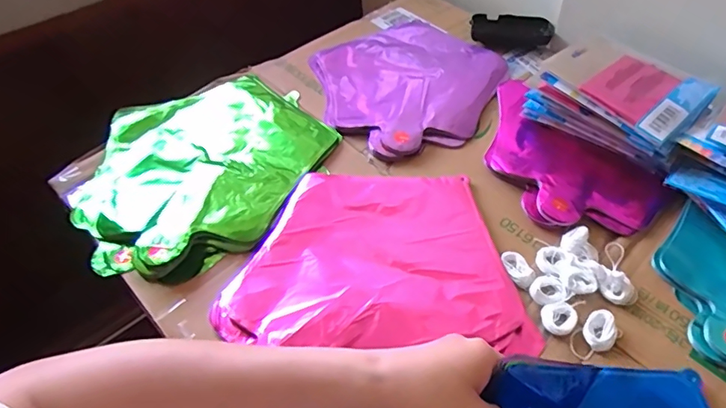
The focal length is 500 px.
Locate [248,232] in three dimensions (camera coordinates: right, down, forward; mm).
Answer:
(-106, 25, 490)

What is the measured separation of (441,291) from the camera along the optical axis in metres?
0.42

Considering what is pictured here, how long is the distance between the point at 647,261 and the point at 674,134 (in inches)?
5.06

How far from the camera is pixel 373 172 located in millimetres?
530

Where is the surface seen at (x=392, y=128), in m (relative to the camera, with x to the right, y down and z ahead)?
(0.035, -0.086, 0.554)

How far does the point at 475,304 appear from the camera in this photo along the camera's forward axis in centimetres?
41.6

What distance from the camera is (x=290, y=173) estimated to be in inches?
20.82

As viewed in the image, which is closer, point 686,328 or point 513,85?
point 686,328

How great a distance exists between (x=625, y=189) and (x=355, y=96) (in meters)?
0.33

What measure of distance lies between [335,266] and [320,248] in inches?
1.00

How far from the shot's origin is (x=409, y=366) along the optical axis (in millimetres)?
323

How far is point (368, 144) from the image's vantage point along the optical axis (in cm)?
54.7

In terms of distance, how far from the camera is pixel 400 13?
29.20 inches

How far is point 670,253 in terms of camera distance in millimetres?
436

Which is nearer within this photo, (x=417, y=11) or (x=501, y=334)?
(x=501, y=334)

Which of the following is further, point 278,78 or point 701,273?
point 278,78

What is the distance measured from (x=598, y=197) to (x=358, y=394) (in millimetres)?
303

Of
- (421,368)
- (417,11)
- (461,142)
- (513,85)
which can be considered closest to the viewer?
(421,368)

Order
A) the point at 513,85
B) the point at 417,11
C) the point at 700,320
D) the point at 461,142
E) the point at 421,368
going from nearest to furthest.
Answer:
1. the point at 421,368
2. the point at 700,320
3. the point at 461,142
4. the point at 513,85
5. the point at 417,11

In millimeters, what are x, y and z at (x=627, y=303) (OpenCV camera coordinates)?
(226, 84, 411)

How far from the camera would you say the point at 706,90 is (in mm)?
478

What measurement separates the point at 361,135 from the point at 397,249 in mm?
165

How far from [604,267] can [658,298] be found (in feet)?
0.18
